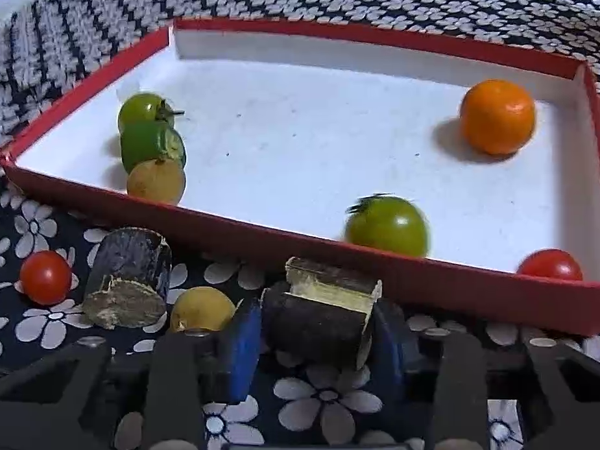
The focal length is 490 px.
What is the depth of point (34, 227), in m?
0.23
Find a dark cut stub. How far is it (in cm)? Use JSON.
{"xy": [322, 314], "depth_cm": 13.4}
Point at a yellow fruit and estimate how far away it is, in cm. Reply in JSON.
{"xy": [203, 308], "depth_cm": 16.8}
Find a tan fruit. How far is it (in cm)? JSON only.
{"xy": [156, 181], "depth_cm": 22.4}
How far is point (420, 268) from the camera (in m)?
0.16
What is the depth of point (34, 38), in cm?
53.5
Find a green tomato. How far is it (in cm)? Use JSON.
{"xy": [388, 226], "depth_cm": 17.8}
